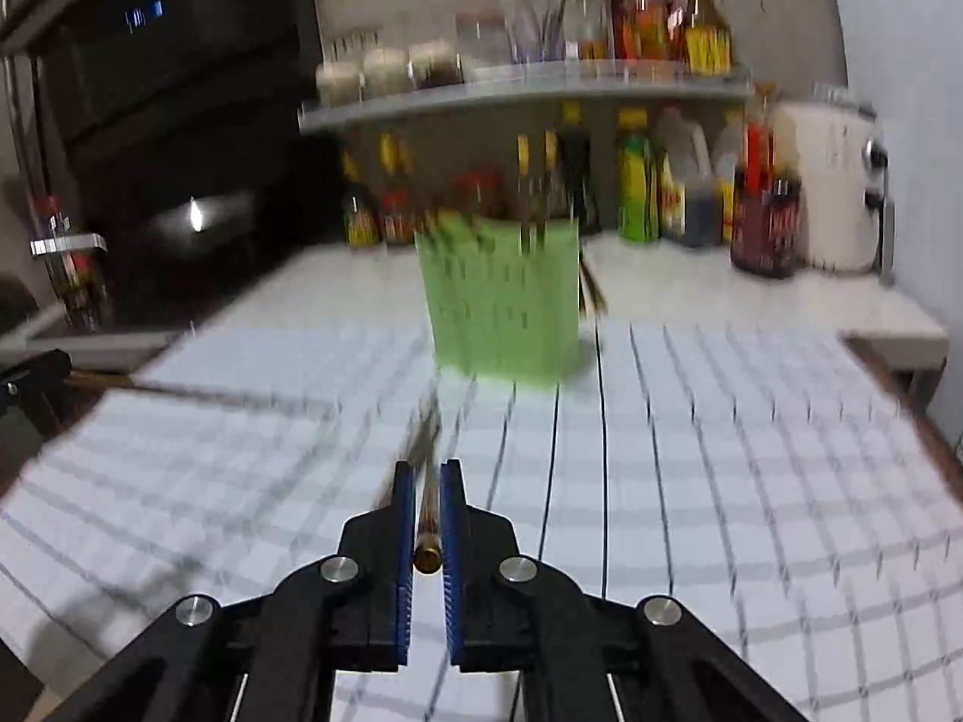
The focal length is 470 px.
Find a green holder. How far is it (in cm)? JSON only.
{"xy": [501, 306], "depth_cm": 40.0}
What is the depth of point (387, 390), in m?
0.450
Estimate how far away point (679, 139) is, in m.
0.645
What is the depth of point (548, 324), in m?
0.388
